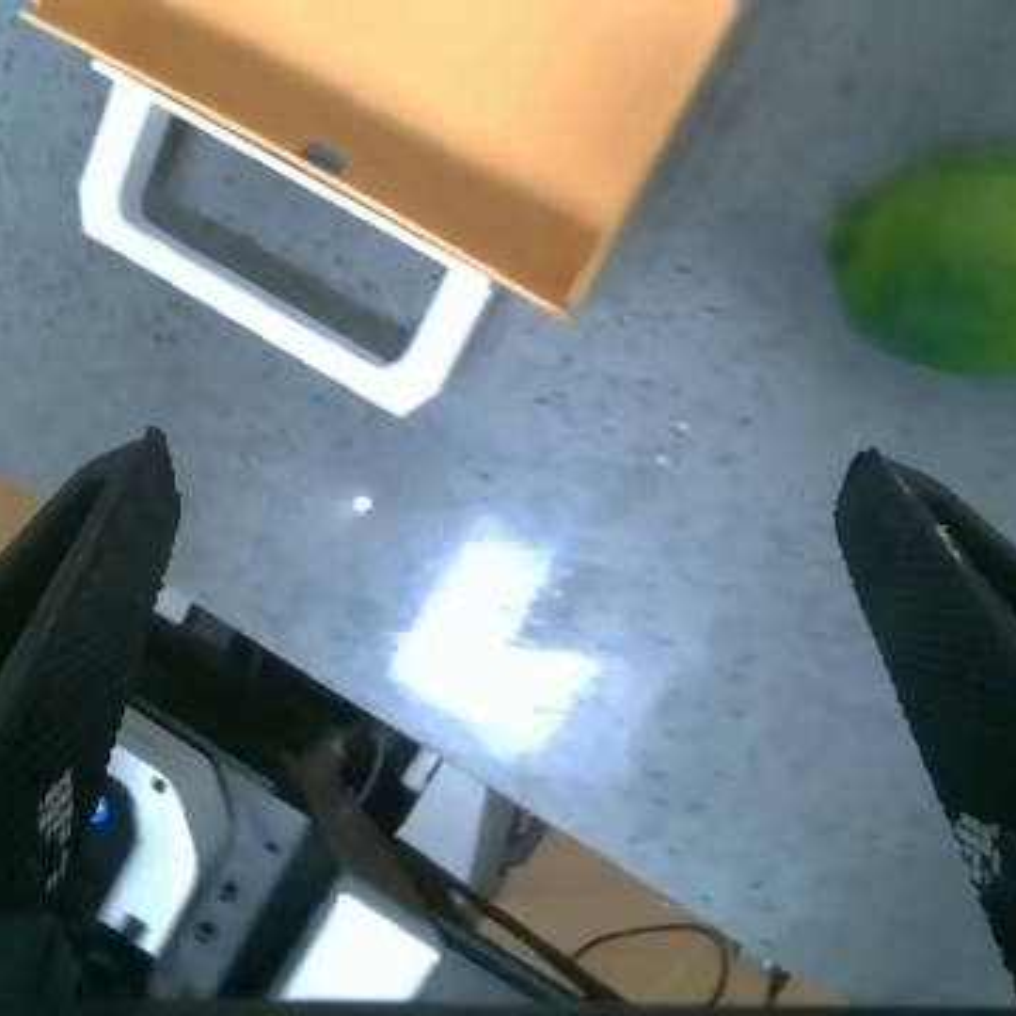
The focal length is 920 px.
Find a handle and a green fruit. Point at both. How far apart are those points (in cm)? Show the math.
Handle: at (280, 255), depth ≈ 34.0 cm
Green fruit: at (1000, 261), depth ≈ 23.6 cm
Offset in the image plane ≈ 20.6 cm
Depth offset = 34.0 − 23.6 = 10.4 cm
Distance = √(offset in the image plane² + depth offset²) = √(20.6² + 10.4²) = 23.1 cm
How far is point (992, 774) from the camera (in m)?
0.087
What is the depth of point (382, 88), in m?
0.320
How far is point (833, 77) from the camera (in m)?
0.288
